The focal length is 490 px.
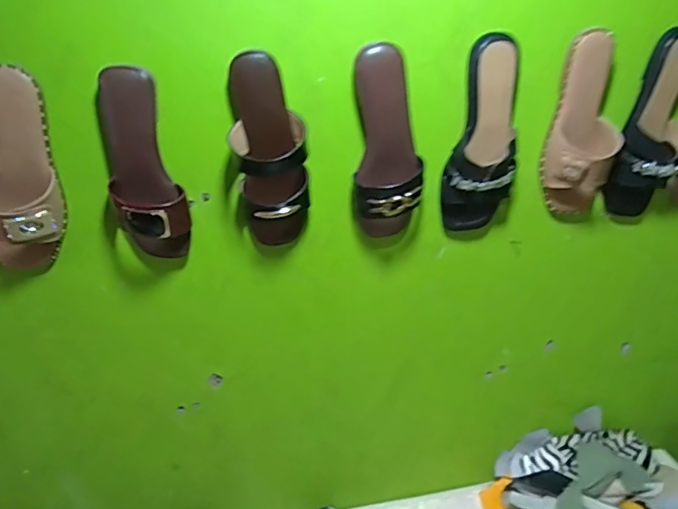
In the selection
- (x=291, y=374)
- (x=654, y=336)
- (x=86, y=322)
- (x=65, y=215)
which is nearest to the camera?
(x=65, y=215)

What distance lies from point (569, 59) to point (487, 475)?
748 millimetres

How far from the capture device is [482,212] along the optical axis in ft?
2.228

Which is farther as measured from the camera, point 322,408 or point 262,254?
point 322,408

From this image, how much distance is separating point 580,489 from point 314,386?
492mm

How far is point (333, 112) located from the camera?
611 mm

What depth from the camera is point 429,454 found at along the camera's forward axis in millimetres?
898

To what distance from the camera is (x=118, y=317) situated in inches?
27.99

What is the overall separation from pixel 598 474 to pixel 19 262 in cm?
97.2

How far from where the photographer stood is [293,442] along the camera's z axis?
0.855m

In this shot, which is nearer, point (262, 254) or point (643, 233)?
point (262, 254)

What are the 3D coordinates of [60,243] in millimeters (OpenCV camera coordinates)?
(-350, -14, 618)

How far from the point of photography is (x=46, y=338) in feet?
2.357

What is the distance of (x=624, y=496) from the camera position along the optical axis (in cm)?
82.0

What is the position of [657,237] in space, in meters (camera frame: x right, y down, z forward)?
(0.505, -0.028, 0.782)

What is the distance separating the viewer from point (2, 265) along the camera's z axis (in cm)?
61.0

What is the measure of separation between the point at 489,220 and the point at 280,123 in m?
0.320

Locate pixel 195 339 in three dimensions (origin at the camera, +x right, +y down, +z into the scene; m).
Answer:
(-0.215, 0.128, 0.739)

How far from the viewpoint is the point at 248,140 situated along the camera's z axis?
58.8 centimetres

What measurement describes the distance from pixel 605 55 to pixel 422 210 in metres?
0.293

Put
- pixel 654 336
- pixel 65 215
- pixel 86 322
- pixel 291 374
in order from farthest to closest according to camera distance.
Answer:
pixel 654 336
pixel 291 374
pixel 86 322
pixel 65 215

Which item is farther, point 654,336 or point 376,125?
point 654,336

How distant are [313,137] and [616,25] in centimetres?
40.7
